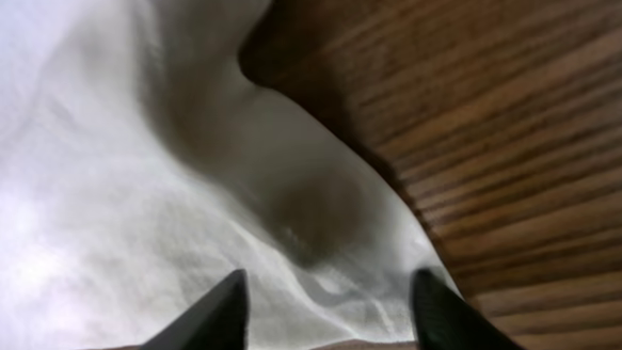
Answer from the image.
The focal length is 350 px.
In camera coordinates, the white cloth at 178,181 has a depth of ten centimetres.
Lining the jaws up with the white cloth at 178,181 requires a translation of five centimetres to the left and two centimetres up.
